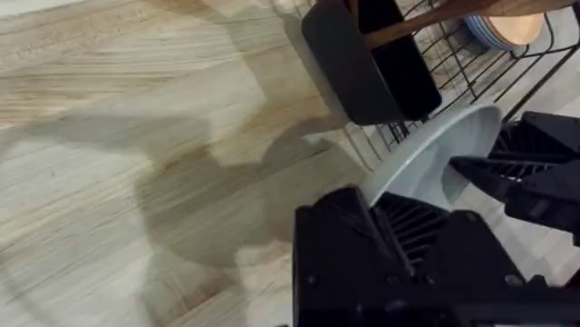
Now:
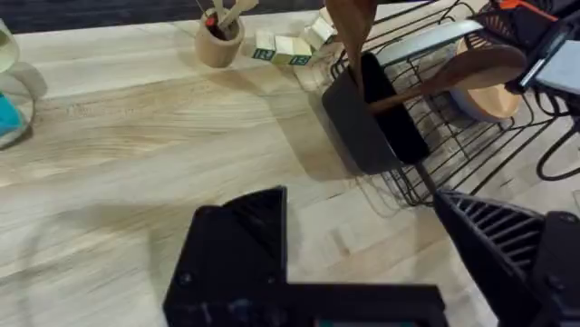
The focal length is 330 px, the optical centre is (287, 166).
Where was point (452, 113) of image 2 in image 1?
[461, 40]
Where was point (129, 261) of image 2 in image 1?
[55, 259]
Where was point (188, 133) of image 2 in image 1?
[119, 81]
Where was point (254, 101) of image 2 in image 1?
[209, 31]
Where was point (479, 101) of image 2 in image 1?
[498, 25]
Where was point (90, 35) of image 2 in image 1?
out of view
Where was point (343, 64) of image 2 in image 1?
out of view
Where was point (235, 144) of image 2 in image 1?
[187, 94]
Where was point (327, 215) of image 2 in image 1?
[310, 177]
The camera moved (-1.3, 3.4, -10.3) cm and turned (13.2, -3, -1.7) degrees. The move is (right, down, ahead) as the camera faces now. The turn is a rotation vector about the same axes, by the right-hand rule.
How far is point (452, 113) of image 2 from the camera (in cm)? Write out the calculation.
Same point in image 1: (461, 40)
Lens distortion: small
Without the rotation = (461, 40) rotated by (-13.2, 3, 1.7) degrees = (475, 124)
Shift in x = 475 - 452 = 23 px
Pixels from centre = 475 - 287 = 188 px
Depth = (focal length * move right - pixels from centre * move ahead) / shift = (330 * (-1.3) - 188 * (-10.3)) / 23 = (-429 - (-1936.4)) / 23 = 1507.4 / 23 = 65.5 cm
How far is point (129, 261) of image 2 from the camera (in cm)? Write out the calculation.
Same point in image 1: (55, 259)
Lens distortion: small
Without the rotation = (55, 259) rotated by (-13.2, 3, 1.7) degrees = (56, 336)
Shift in y = 336 - 261 = 75 px
Pixels from centre = 336 - 166 = 170 px
Depth = (focal length * move down - pixels from centre * move ahead) / shift = (330 * 3.4 - 170 * (-10.3)) / 75 = (1122 - (-1751)) / 75 = 2873 / 75 = 38.3 cm
